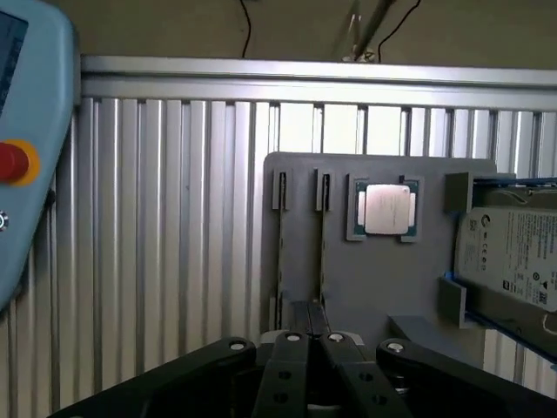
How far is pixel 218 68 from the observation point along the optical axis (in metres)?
0.302

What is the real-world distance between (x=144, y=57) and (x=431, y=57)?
1.115 meters

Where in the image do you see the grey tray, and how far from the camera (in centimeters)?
(383, 279), 30.7 centimeters

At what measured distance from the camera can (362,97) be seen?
306 millimetres

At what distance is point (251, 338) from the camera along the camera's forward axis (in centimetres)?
31.7

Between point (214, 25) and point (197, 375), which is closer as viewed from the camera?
point (197, 375)

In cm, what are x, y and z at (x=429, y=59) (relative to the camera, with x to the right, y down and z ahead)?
(50.8, -51.3, 113.6)

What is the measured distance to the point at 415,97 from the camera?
306mm

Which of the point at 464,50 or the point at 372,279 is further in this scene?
the point at 464,50

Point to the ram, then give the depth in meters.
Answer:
[322,253], 0.301 meters

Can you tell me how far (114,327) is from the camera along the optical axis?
0.316 m

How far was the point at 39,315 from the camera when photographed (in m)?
0.316

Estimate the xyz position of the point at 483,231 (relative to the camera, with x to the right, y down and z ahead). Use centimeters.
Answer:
(15.8, 1.4, 26.2)

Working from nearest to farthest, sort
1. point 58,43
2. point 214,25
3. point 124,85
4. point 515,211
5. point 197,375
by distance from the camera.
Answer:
1. point 197,375
2. point 515,211
3. point 58,43
4. point 124,85
5. point 214,25

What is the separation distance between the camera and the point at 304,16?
111.8 centimetres

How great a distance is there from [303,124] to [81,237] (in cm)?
22.7

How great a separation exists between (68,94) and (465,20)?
1.302 meters

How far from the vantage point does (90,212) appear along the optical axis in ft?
1.021

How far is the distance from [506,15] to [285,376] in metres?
1.479

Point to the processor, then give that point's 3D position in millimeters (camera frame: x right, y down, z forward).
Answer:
(385, 209), at (91, -3, 291)
